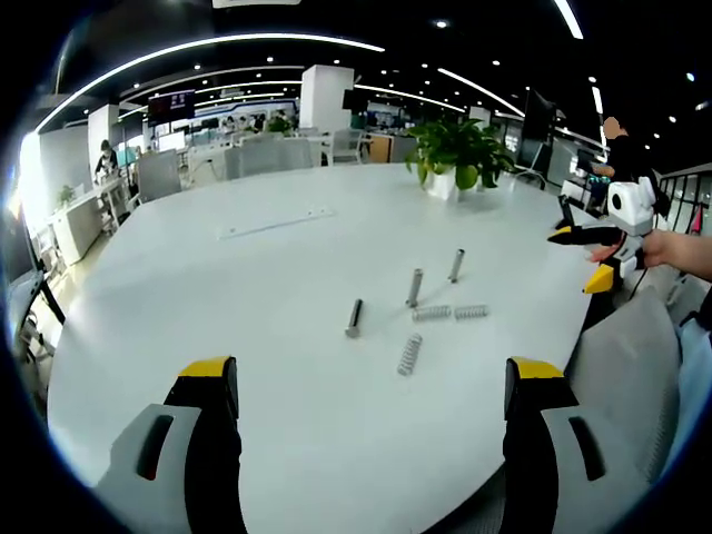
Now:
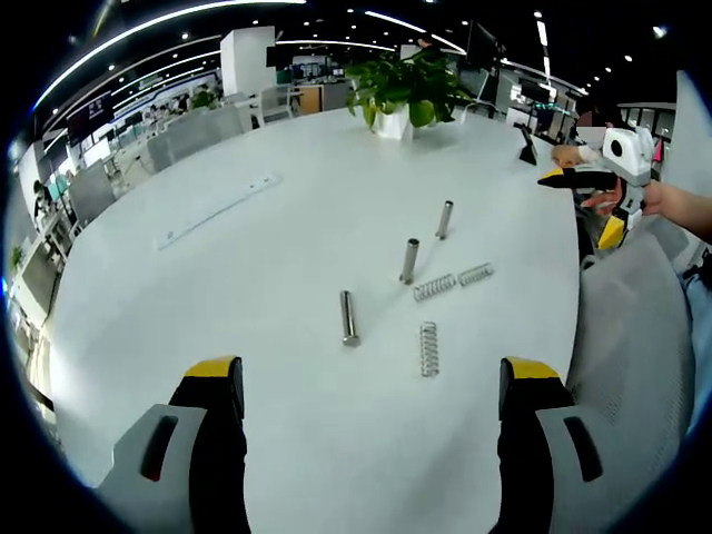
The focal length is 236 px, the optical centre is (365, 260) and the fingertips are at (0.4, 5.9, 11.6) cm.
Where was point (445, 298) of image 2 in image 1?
[438, 324]
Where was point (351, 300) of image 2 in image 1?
[362, 308]
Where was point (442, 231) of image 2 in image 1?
[453, 276]
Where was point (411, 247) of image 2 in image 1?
[416, 275]
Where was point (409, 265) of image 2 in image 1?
[414, 291]
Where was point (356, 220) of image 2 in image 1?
[387, 256]
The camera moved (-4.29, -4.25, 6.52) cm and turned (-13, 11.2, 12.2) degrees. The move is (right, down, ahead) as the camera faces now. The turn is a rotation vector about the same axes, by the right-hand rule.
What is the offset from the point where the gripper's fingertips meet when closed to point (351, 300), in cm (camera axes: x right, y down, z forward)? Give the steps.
Same point in image 1: (362, 308)
Lens distortion: small
With the camera's turn undone = (362, 308) rotated by (13, -11.2, -12.2) degrees = (320, 259)
Parallax in y = 259 - 300 = -41 px
Pixels from centre = 259 - 260 = -1 px
Depth = (focal length · move down - pixels from centre · move ahead) / parallax = (236 · (-4.25) - (-1) · 6.52) / (-41) = (-1003 - (-6.52)) / (-41) = -996.48 / (-41) = 24.3 cm
Right of the camera = (x - centre x) · depth / focal length = (351 - 365) · 24.3 / 236 = -1.4 cm
Down from the camera = (y - centre y) · depth / focal length = (300 - 260) · 24.3 / 236 = 4.1 cm
From the fingertips = (right, down, depth) - fingertips = (-1.4, 4.1, 24.3) - (0.4, 5.9, 11.6) = (-1.8, -1.8, 12.7) cm
Between the fingers? no
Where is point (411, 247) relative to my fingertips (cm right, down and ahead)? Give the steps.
Same point in image 1: (416, 275)
Lens distortion: small
With the camera's turn undone = (416, 275) rotated by (13, -11.2, -12.2) degrees = (366, 215)
Parallax in x = 366 - 411 = -45 px
Pixels from centre = 366 - 365 = 1 px
Depth = (focal length · move right - pixels from centre · move ahead) / parallax = (236 · (-4.29) - 1 · 6.52) / (-45) = (-1012.44 - 6.52) / (-45) = -1018.96 / (-45) = 22.6 cm
Right of the camera = (x - centre x) · depth / focal length = (411 - 365) · 22.6 / 236 = 4.4 cm
Down from the camera = (y - centre y) · depth / focal length = (247 - 260) · 22.6 / 236 = -1.2 cm
From the fingertips = (right, down, depth) - fingertips = (4.4, -1.2, 22.6) - (0.4, 5.9, 11.6) = (4.0, -7.1, 11.0) cm
Between the fingers? no
